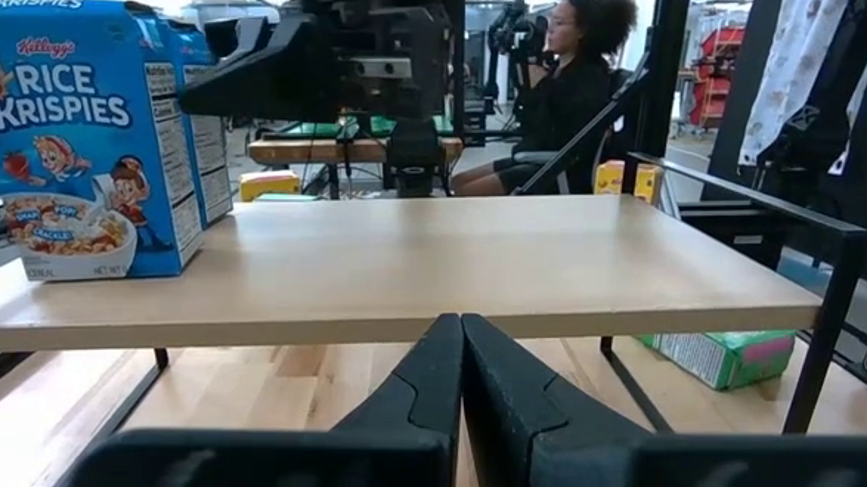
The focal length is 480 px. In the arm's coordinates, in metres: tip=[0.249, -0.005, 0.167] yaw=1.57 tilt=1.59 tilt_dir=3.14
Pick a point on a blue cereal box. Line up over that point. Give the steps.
Blue cereal box: pixel (61, 58)
Spot straight below the gripper: (465, 467)
Offset right in the image ≈ -0.162 m
Offset up in the image ≈ 0.119 m
Image right, in the arm's axes = (cos(yaw), sin(yaw)) = (cos(1.57), sin(1.57)) = (0.001, 1.000)
Image up, in the arm's axes = (-sin(yaw), cos(yaw)) = (-1.000, 0.001)
Move = offset right * image right + offset up * image up = -0.162 * (0.001, 1.000) + 0.119 * (-1.000, 0.001) = (-0.119, -0.162) m
Goal = tip + move = (0.249, -0.005) + (-0.119, -0.162) = (0.130, -0.167) m
Length of the move = sqrt((-0.119)^2 + (-0.162)^2) = 0.201 m
Lined up before moving (within 0.02 m)? 0.201 >= 0.02, so no
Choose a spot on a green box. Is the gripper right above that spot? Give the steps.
Green box: pixel (731, 359)
Spot straight below the gripper: (465, 467)
Offset right in the image ≈ 0.222 m
Offset up in the image ≈ 0.220 m
Image right, in the arm's axes = (cos(yaw), sin(yaw)) = (cos(1.57), sin(1.57)) = (0.001, 1.000)
Image up, in the arm's axes = (-sin(yaw), cos(yaw)) = (-1.000, 0.001)
Move = offset right * image right + offset up * image up = 0.222 * (0.001, 1.000) + 0.220 * (-1.000, 0.001) = (-0.220, 0.222) m
Goal = tip + move = (0.249, -0.005) + (-0.220, 0.222) = (0.029, 0.217) m
Length of the move = sqrt((-0.220)^2 + 0.222^2) = 0.313 m
Lined up (within 0.02 m)? 0.313 >= 0.02, so no
